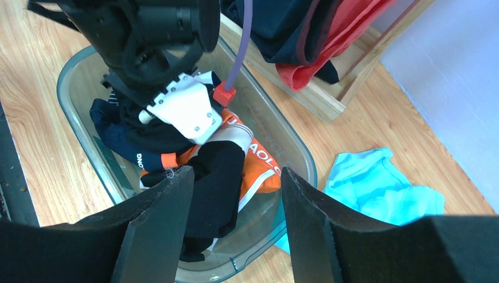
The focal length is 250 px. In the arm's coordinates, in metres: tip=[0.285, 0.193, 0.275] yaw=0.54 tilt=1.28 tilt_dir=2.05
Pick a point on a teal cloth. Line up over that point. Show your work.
Teal cloth: at (366, 184)
Where the gripper would land: (212, 210)
Offset right in the picture ≈ 0.268 m
Offset up in the picture ≈ 0.061 m
Picture right, in the arm's axes = (cos(yaw), sin(yaw)) = (cos(0.54), sin(0.54)) = (0.858, 0.514)
Picture up, in the arm's axes = (-sin(yaw), cos(yaw)) = (-0.514, 0.858)
Move = offset right * picture right + offset up * picture up = 0.268 * (0.858, 0.514) + 0.061 * (-0.514, 0.858) = (0.199, 0.190) m
Goal = tip + move = (0.285, 0.193) + (0.199, 0.190) = (0.484, 0.383) m
Distance to move = sqrt(0.199^2 + 0.190^2) = 0.275 m
Lined up already (within 0.02 m)? 0.275 >= 0.02, so no
